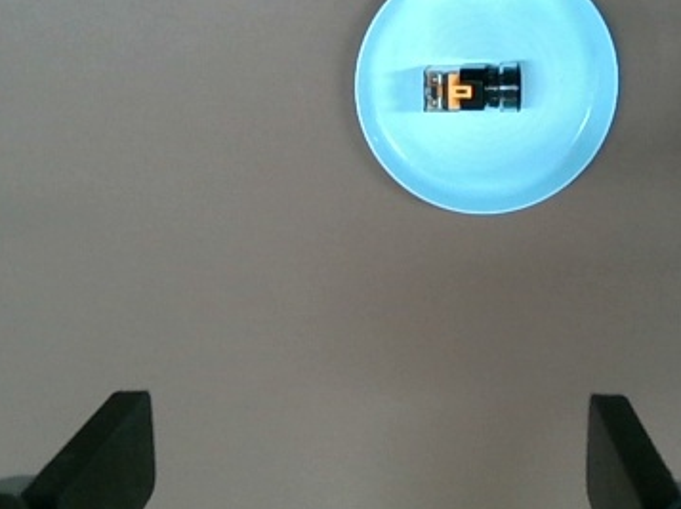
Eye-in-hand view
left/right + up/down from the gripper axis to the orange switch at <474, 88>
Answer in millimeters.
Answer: right: 49; up: 78
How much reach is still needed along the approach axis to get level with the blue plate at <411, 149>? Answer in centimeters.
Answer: 38.8
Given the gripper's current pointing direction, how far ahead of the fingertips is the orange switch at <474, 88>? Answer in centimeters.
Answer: 35.4
